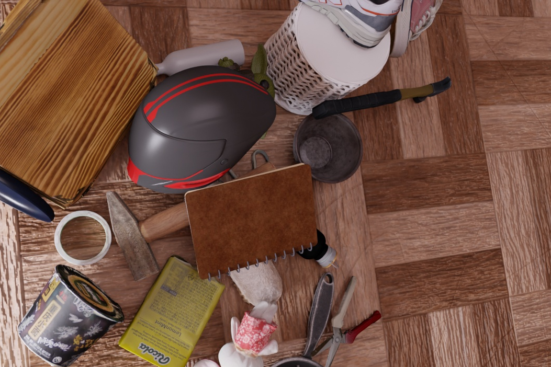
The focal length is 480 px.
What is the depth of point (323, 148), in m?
0.922
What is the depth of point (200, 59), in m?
0.880
